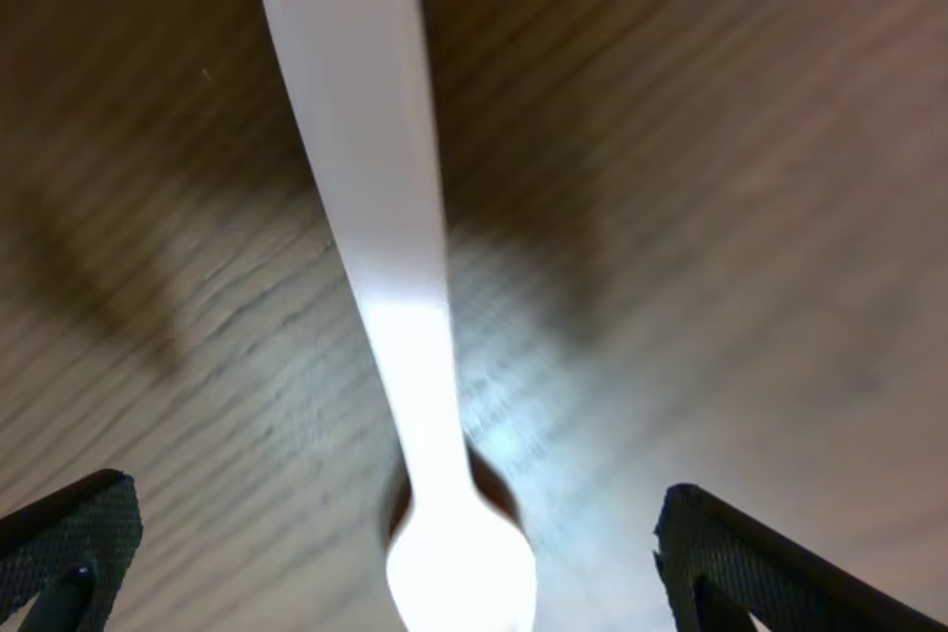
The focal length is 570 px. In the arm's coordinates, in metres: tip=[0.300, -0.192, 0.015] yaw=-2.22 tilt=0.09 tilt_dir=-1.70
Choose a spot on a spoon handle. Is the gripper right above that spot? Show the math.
Spoon handle: at (350, 43)
Going straight down, the gripper lands at: (383, 435)
Gap right in the picture ≈ -0.004 m
Gap up in the picture ≈ 0.073 m
Picture right, in the arm's axes = (cos(yaw), sin(yaw)) = (cos(-2.22), sin(-2.22)) = (-0.605, -0.797)
Picture up, in the arm's axes = (-sin(yaw), cos(yaw)) = (0.797, -0.605)
Move = gap right · picture right + gap up · picture up = -0.004 · (-0.605, -0.797) + 0.073 · (0.797, -0.605) = (0.061, -0.041) m
Target = tip + move = (0.300, -0.192) + (0.061, -0.041) = (0.361, -0.233) m
Length of the move = √(0.061² + (-0.041)²) = 0.073 m
Lined up (within 0.02 m)? 0.073 ≥ 0.02, so no
